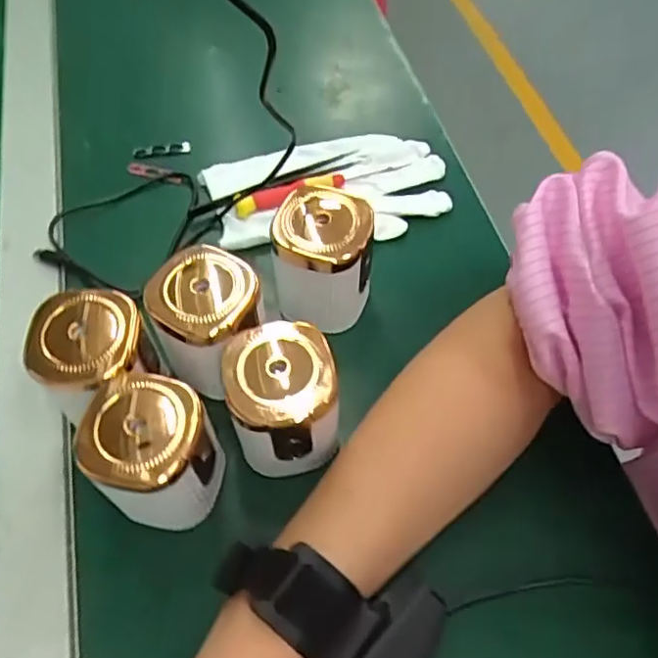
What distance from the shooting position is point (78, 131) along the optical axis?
480 mm

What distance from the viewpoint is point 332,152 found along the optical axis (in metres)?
0.469

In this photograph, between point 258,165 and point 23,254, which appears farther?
point 258,165

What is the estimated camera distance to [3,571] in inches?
12.12

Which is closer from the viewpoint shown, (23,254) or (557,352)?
(557,352)

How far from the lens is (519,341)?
0.308 meters

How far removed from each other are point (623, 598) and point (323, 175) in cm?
32.2

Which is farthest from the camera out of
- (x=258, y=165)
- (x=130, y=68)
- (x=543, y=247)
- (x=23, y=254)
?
(x=130, y=68)

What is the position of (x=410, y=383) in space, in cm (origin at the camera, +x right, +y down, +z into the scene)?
(4.1, 2.7, 30.4)

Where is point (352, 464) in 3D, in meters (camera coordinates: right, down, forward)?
(0.011, 0.063, 0.285)

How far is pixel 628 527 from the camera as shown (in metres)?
0.325

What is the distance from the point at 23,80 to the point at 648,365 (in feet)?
1.623

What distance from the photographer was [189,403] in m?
0.288

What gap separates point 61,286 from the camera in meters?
0.407

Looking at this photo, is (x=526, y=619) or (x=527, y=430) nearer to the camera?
(x=526, y=619)

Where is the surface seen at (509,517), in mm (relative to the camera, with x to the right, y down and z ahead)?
(101, 106, 343)

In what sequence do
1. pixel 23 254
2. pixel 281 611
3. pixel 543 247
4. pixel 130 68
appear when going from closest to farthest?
1. pixel 281 611
2. pixel 543 247
3. pixel 23 254
4. pixel 130 68

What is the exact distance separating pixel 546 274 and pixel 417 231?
18.0 cm

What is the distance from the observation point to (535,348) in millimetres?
274

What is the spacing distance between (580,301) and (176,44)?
0.619m

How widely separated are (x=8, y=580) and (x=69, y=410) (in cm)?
8.9

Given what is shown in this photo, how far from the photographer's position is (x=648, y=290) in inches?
10.28

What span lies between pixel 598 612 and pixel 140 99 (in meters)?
0.802
